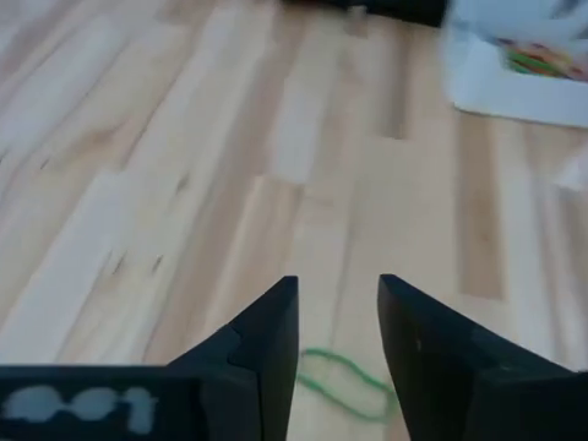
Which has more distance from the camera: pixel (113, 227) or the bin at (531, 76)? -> The bin at (531, 76).
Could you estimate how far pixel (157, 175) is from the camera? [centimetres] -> 34.7cm.
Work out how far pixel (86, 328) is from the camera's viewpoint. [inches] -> 10.8in.
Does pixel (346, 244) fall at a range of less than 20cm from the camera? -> No.
